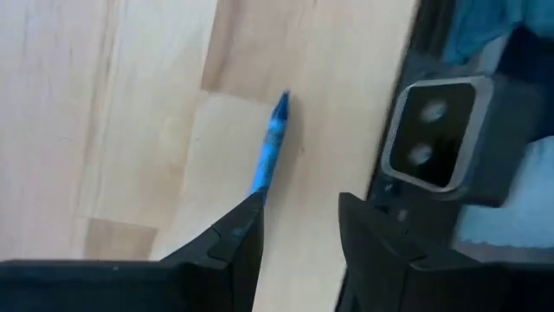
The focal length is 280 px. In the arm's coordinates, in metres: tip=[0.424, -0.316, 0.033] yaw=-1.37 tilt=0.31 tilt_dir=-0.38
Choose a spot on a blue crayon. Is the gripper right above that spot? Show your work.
Blue crayon: pixel (280, 116)
Where the gripper would land: (287, 189)
Gap right in the picture: about -0.005 m
Gap up in the picture: about 0.037 m
Picture right, in the arm's axes = (cos(yaw), sin(yaw)) = (cos(-1.37), sin(-1.37)) = (0.199, -0.980)
Picture up, in the arm's axes = (-sin(yaw), cos(yaw)) = (0.980, 0.199)
Move = gap right * picture right + gap up * picture up = -0.005 * (0.199, -0.980) + 0.037 * (0.980, 0.199) = (0.035, 0.012) m
New position = tip + move = (0.424, -0.316) + (0.035, 0.012) = (0.459, -0.304) m
Distance to move = sqrt(0.035^2 + 0.012^2) = 0.037 m
Lined up (within 0.02 m)? 0.037 >= 0.02, so no
